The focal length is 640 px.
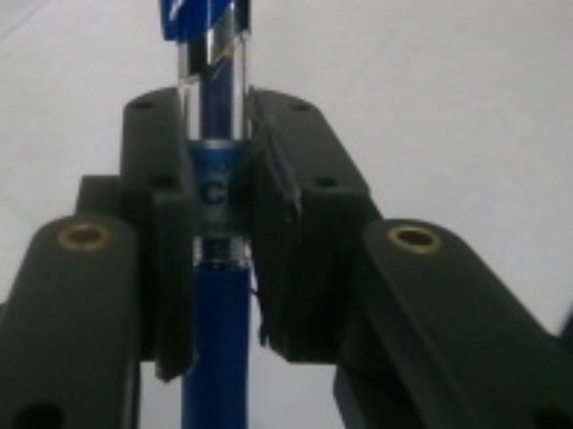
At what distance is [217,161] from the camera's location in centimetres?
9.7

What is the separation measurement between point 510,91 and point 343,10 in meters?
0.071

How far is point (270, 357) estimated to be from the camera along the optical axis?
190 mm

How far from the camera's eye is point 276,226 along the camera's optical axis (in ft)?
0.294

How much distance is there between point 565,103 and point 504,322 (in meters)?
0.219

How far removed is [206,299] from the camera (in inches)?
3.84

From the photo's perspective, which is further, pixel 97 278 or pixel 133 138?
pixel 133 138

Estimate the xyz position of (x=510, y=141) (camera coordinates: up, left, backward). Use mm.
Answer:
(27, -80, -249)

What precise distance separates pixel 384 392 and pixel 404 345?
1.5 cm

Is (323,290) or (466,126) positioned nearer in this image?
(323,290)

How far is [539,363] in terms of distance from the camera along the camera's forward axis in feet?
0.215

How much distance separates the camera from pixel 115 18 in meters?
0.200

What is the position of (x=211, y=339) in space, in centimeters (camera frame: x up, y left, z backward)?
(-1.9, 1.2, -9.8)

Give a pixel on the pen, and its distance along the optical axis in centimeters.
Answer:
(211, 30), 9.1 centimeters

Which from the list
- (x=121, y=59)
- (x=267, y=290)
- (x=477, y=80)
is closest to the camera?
(x=267, y=290)

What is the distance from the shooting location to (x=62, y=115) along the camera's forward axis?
0.184 metres

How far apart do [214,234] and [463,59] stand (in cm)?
18.1

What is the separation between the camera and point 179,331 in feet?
0.277
